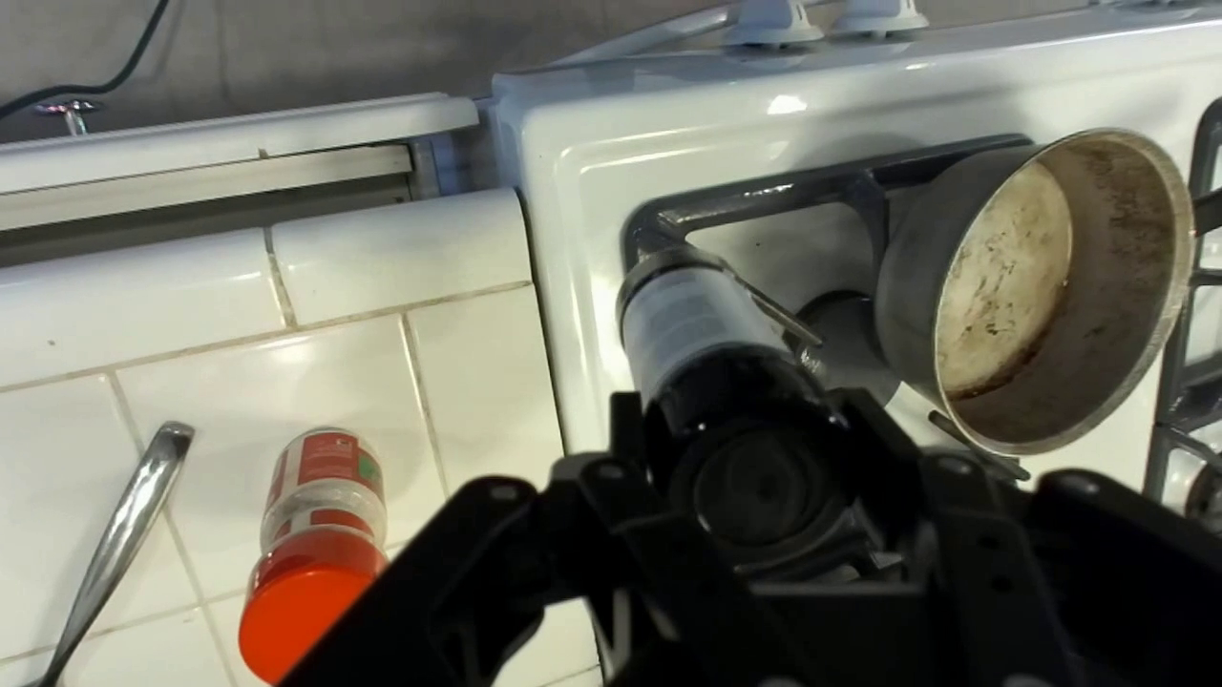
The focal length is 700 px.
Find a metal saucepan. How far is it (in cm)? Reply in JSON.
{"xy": [1033, 278], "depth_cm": 39.8}
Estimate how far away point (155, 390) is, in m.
0.278
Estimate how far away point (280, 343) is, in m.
0.290
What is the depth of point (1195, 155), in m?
0.463
